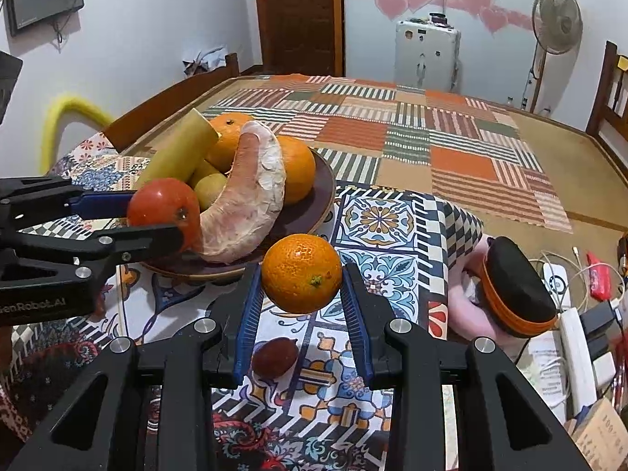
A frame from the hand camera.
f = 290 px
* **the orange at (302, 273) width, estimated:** 3.3 centimetres
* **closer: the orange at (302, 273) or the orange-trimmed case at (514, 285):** the orange
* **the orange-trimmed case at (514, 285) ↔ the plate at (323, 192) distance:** 25.3 centimetres
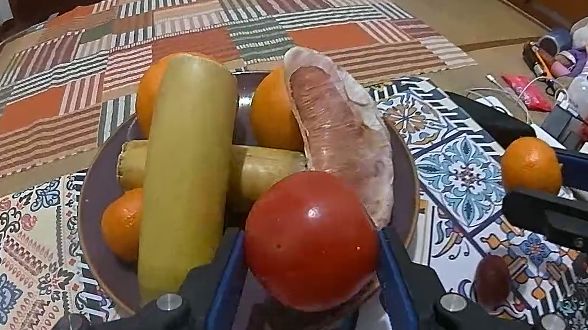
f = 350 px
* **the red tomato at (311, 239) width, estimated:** 4.2 centimetres
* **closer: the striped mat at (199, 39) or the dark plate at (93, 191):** the dark plate
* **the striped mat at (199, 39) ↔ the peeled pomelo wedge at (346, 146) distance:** 68.1 centimetres
